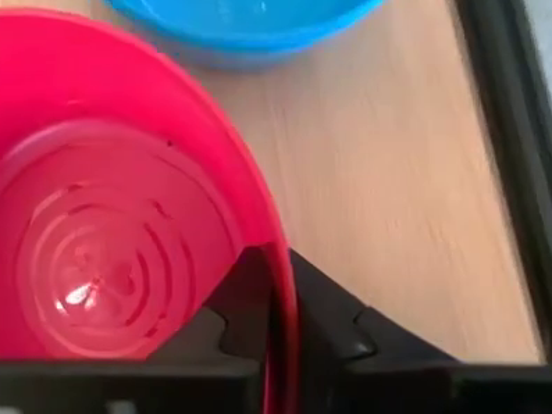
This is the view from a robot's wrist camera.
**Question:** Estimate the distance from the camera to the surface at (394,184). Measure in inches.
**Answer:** Its depth is about 8.9 in.

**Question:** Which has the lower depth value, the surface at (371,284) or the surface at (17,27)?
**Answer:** Going with the surface at (17,27).

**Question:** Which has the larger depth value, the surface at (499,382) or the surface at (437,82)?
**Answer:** The surface at (437,82).

